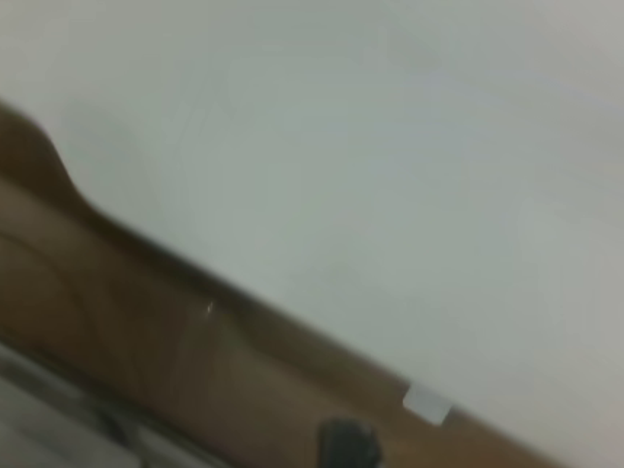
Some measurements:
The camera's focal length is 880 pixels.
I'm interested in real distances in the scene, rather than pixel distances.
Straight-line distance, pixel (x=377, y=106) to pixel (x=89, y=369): 0.94 m.
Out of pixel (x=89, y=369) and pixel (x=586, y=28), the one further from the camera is pixel (x=89, y=369).
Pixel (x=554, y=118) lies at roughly 0.42 m from the camera.
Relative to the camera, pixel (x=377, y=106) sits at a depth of 0.43 m.
